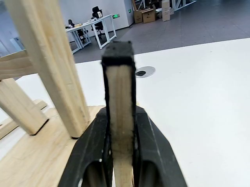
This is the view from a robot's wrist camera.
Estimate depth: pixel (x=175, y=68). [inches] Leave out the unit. 11.2
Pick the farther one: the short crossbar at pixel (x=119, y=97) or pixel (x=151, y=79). pixel (x=151, y=79)
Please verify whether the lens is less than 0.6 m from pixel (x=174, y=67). yes
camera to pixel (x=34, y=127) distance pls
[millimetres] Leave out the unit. 227
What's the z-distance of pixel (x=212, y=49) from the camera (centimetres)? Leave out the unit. 29.7
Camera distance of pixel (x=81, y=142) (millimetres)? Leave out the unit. 58
